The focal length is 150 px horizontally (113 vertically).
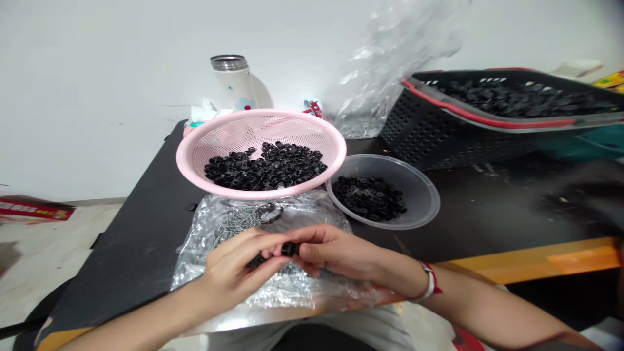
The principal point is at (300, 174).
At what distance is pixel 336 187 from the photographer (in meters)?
0.298

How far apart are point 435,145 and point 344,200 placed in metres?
0.223

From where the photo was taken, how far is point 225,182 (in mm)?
259

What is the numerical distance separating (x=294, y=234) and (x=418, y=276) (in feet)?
0.500

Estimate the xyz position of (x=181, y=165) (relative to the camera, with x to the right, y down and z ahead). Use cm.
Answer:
(-18.0, -1.9, 23.3)

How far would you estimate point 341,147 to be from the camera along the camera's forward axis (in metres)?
0.271

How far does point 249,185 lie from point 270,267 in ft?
0.521

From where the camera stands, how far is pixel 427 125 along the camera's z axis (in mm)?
290

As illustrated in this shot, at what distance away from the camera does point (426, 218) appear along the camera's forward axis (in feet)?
0.682

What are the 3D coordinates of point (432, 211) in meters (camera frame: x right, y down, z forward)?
(0.187, 0.069, 0.216)

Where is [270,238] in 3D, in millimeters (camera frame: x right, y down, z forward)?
(-30, 85, 154)

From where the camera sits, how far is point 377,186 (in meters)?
0.309

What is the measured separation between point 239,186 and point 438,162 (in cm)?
40.2

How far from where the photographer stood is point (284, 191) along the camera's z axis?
0.210 m

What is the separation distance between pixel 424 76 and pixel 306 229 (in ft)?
1.565

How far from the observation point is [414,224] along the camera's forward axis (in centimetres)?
20.3

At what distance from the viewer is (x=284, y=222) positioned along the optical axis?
0.876 feet

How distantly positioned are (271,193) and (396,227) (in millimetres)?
176
